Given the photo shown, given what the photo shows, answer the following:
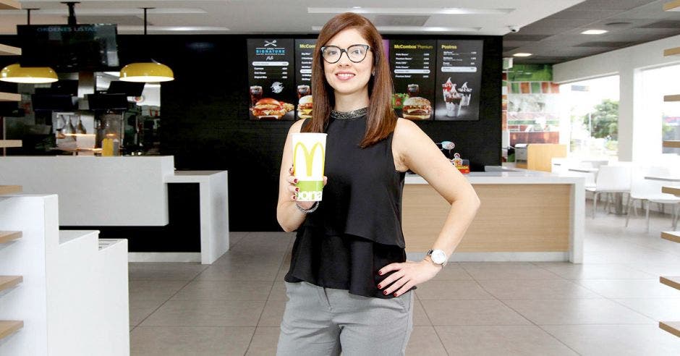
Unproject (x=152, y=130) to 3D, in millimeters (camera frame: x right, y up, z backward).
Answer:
(-2547, 643, -8406)

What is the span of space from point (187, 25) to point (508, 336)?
18.3ft

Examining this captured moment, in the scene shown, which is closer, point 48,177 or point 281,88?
point 48,177

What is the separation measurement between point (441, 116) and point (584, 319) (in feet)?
14.6

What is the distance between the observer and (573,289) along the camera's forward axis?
501 centimetres

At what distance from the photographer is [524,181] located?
242 inches

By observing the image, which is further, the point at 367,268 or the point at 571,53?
the point at 571,53

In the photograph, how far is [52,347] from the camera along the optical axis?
7.41 feet

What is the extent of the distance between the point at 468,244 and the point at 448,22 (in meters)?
2.76

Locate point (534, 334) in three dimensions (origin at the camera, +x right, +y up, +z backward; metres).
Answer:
(1.19, -0.96, -3.79)

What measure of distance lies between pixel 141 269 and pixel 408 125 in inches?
198

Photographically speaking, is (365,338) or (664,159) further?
(664,159)

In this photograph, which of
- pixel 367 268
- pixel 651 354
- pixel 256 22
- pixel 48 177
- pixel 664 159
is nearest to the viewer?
pixel 367 268

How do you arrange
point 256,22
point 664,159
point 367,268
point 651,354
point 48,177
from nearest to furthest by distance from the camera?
1. point 367,268
2. point 651,354
3. point 48,177
4. point 256,22
5. point 664,159

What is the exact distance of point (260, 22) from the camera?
7305 mm

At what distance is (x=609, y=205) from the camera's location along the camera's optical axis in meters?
10.7

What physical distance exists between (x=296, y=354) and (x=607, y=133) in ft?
42.0

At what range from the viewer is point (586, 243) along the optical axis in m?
7.31

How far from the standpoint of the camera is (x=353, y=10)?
6879 millimetres

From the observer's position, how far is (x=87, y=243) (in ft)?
8.44

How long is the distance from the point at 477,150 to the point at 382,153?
723 cm

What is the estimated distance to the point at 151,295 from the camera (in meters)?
4.82

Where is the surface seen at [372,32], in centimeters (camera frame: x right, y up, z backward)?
(7, 33, -138)
